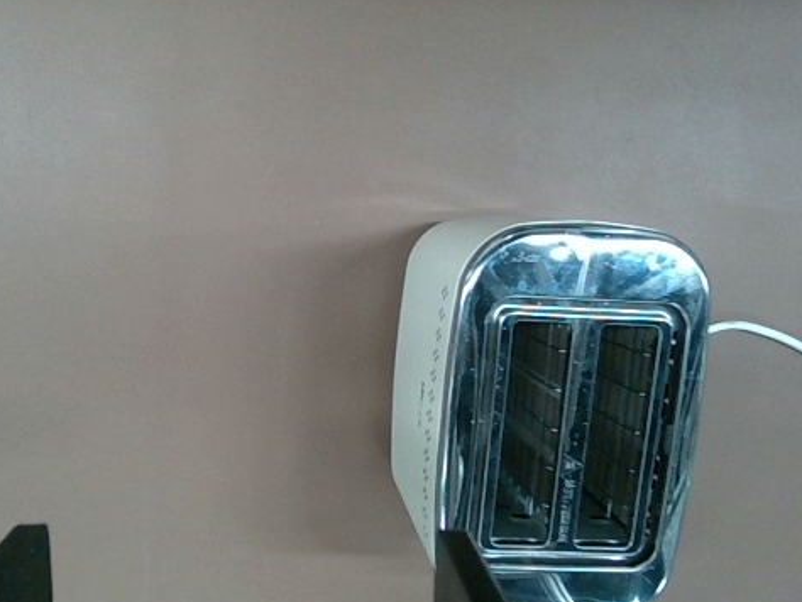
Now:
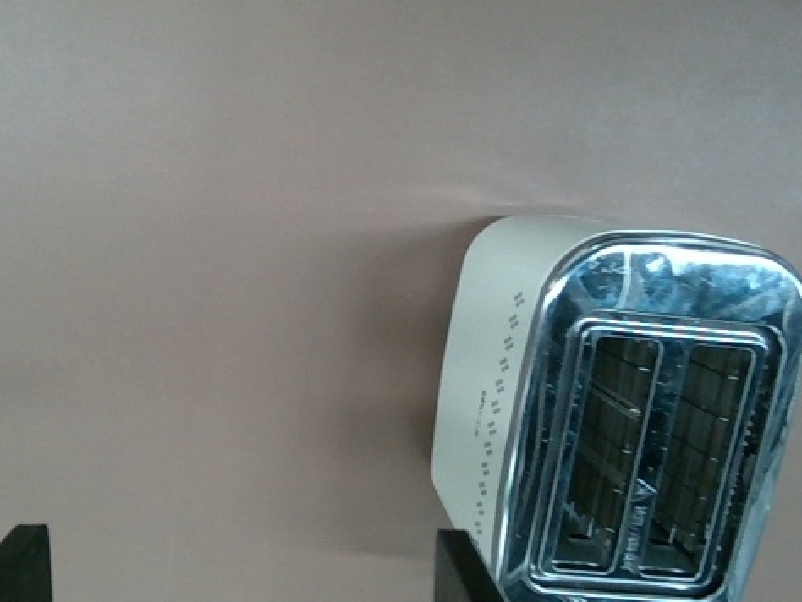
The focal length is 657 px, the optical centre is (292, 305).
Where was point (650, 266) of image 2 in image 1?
[556, 253]
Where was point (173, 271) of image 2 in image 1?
[135, 289]
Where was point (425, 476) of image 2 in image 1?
[386, 473]
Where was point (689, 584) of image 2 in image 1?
[623, 553]
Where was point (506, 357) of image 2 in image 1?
[437, 348]
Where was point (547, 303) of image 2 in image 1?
[465, 293]
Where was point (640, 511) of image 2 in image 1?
[569, 484]
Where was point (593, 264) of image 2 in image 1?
[503, 254]
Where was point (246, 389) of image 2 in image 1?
[210, 399]
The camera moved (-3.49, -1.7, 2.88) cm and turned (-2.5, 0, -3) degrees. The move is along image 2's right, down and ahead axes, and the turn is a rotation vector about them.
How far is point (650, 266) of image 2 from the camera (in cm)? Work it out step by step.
Match in image 1: (556, 253)
Lens distortion: small
Without the rotation = (556, 253) rotated by (2.5, 0, 3) degrees = (560, 238)
Parallax in x = 560 - 650 = -90 px
Pixels from centre = 560 - 292 = 268 px
Depth = (focal length · move right - pixels from centre · move ahead) / parallax = (657 · (-3.49) - 268 · 2.88) / (-90) = (-2292.93 - 771.84) / (-90) = -3064.77 / (-90) = 34.1 cm
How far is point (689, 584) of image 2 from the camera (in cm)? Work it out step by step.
Match in image 1: (623, 553)
Lens distortion: small
Without the rotation = (623, 553) rotated by (2.5, 0, 3) degrees = (605, 537)
Parallax in x = 605 - 689 = -84 px
Pixels from centre = 605 - 292 = 313 px
Depth = (focal length · move right - pixels from centre · move ahead) / parallax = (657 · (-3.49) - 313 · 2.88) / (-84) = (-2292.93 - 901.44) / (-84) = -3194.37 / (-84) = 38.0 cm
